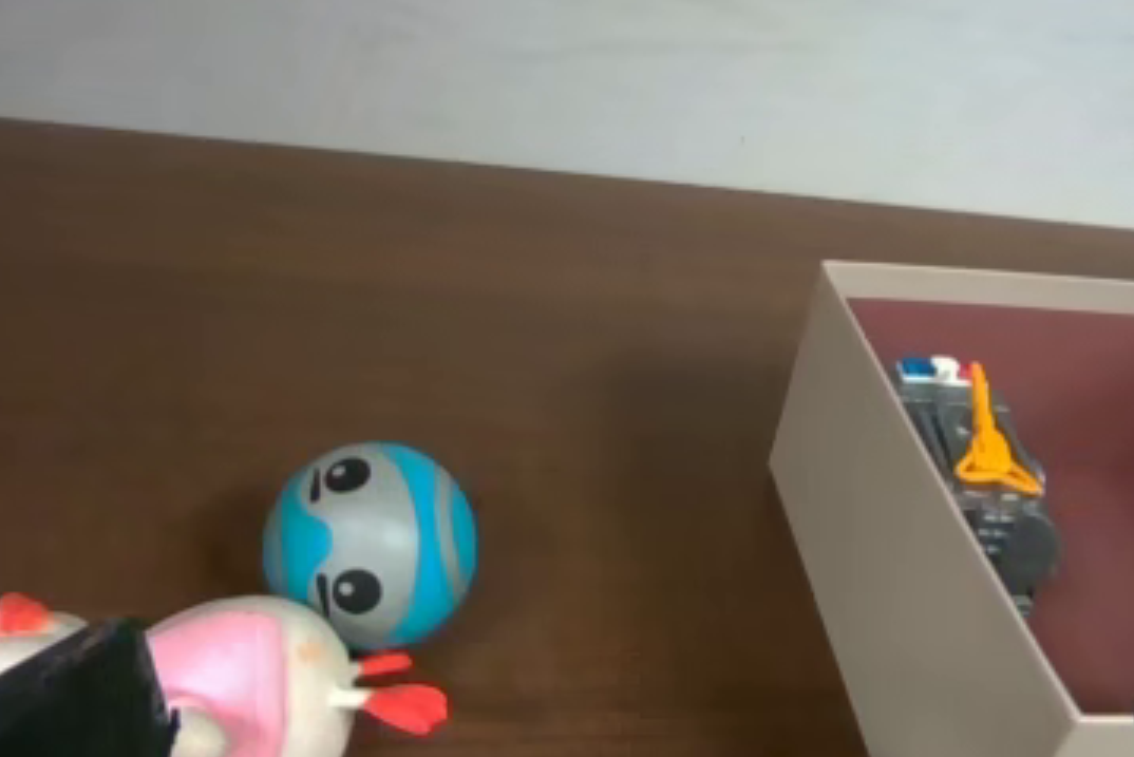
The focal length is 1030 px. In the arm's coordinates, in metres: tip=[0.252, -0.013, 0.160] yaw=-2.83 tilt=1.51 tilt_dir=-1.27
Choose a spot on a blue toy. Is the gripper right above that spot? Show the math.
Blue toy: at (369, 549)
Spot straight below the gripper: below the picture
Offset right in the picture: about -0.060 m
Offset up in the picture: about 0.137 m
Picture right, in the arm's axes = (cos(yaw), sin(yaw)) = (cos(-2.83), sin(-2.83)) = (-0.952, -0.307)
Picture up, in the arm's axes = (-sin(yaw), cos(yaw)) = (0.307, -0.952)
Move = offset right * picture right + offset up * picture up = -0.060 * (-0.952, -0.307) + 0.137 * (0.307, -0.952) = (0.099, -0.112) m
Goal = tip + move = (0.252, -0.013) + (0.099, -0.112) = (0.351, -0.125) m
Length of the move = sqrt(0.099^2 + (-0.112)^2) = 0.149 m
Lined up (within 0.02 m)? 0.149 >= 0.02, so no
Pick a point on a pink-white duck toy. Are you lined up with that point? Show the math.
Pink-white duck toy: at (258, 669)
Spot straight below the gripper: below the picture
Offset right in the picture: about -0.074 m
Offset up in the picture: about 0.095 m
Picture right, in the arm's axes = (cos(yaw), sin(yaw)) = (cos(-2.83), sin(-2.83)) = (-0.952, -0.307)
Picture up, in the arm's axes = (-sin(yaw), cos(yaw)) = (0.307, -0.952)
Move = offset right * picture right + offset up * picture up = -0.074 * (-0.952, -0.307) + 0.095 * (0.307, -0.952) = (0.100, -0.068) m
Goal = tip + move = (0.252, -0.013) + (0.100, -0.068) = (0.352, -0.081) m
Length of the move = sqrt(0.100^2 + (-0.068)^2) = 0.121 m
Lined up (within 0.02 m)? 0.121 >= 0.02, so no
